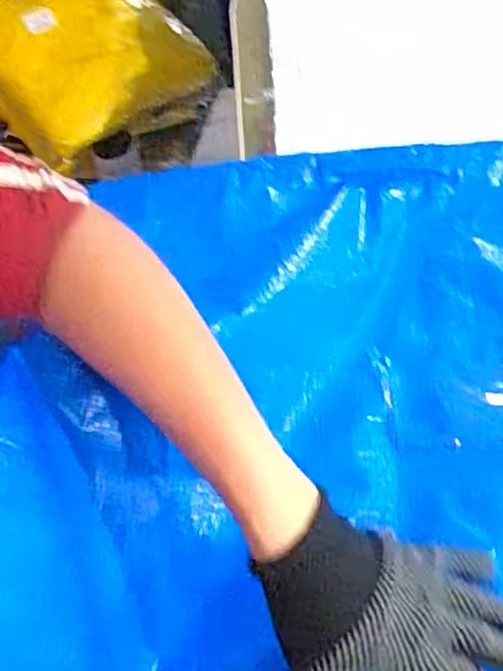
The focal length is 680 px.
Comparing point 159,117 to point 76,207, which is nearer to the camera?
point 76,207

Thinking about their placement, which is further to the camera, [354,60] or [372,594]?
[354,60]

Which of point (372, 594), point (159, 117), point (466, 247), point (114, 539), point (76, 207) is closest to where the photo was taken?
point (372, 594)

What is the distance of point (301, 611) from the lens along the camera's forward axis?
31.8cm

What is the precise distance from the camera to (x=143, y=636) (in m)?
0.389

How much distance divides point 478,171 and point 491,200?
0.028 metres

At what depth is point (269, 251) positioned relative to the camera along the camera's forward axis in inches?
20.43

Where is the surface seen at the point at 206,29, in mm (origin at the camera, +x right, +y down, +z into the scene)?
(-77, -521, 1175)

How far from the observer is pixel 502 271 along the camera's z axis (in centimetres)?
53.6

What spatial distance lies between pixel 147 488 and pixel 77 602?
7.8 cm

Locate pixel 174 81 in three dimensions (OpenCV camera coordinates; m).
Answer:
(-0.103, -0.340, 0.923)

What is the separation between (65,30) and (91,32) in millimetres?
32

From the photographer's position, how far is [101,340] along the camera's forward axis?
13.83 inches

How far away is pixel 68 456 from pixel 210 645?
0.458ft

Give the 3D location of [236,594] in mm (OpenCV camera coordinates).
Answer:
(-9, 159, 411)

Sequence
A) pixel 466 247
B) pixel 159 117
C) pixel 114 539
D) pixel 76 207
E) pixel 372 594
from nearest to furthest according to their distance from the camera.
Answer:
pixel 372 594 < pixel 76 207 < pixel 114 539 < pixel 466 247 < pixel 159 117

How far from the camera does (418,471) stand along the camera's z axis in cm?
46.7

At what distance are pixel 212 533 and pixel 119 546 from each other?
59mm

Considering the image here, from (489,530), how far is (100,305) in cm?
28.8

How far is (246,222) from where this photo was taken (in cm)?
54.9

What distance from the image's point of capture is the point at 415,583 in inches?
13.81

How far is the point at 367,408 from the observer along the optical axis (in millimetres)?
494

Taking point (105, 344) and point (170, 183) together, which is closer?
point (105, 344)
